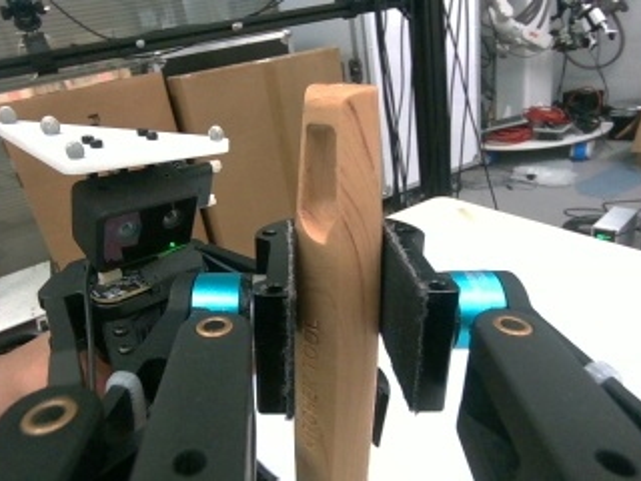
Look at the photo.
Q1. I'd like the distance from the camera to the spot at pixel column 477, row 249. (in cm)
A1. The camera is 57.2cm from the spot at pixel column 477, row 249.

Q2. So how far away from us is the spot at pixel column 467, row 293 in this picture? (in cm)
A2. 8.0cm from the camera.

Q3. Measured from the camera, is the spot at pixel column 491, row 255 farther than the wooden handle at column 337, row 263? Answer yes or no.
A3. yes

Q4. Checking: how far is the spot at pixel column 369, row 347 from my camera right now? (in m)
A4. Roughly 0.096m from the viewpoint.

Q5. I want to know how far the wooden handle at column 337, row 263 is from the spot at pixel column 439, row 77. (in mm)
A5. About 1405mm.

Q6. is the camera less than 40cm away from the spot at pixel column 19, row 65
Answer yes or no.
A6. no

